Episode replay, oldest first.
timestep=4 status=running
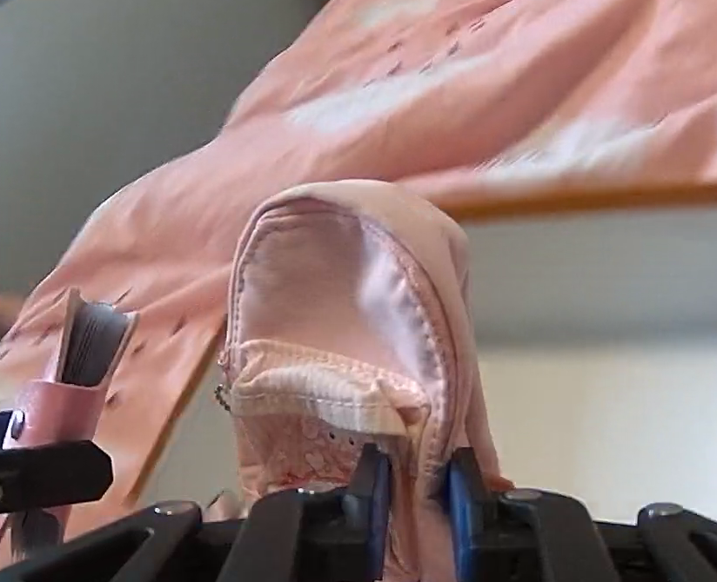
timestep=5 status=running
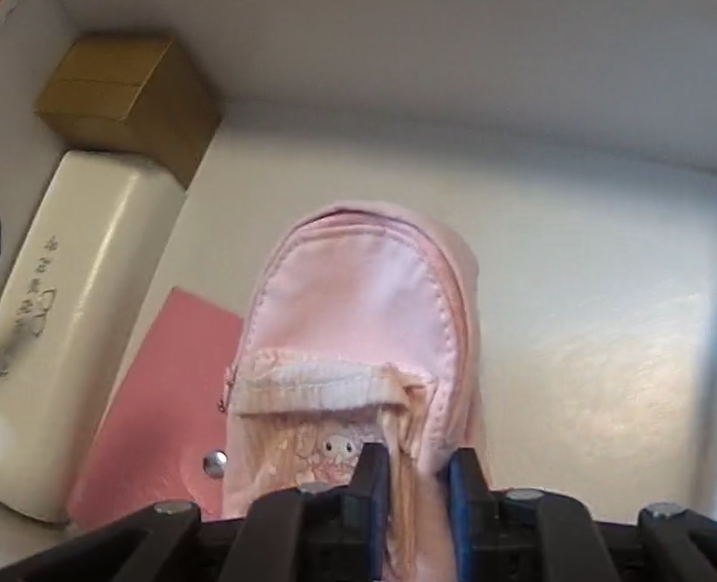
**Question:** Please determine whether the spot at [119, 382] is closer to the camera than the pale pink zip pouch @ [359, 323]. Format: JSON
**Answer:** {"estimate": false}

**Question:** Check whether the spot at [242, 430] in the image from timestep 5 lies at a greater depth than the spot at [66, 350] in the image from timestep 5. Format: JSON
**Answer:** {"estimate": false}

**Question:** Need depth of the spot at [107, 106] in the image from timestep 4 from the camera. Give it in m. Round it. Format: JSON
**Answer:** {"estimate_m": 1.5}

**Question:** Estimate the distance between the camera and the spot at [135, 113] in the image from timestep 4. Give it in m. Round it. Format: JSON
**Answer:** {"estimate_m": 1.6}

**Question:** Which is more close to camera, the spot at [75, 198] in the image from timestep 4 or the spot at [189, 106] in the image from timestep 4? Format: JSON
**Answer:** {"estimate": "spot at [75, 198] in the image from timestep 4"}

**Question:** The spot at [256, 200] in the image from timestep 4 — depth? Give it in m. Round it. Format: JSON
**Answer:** {"estimate_m": 0.6}

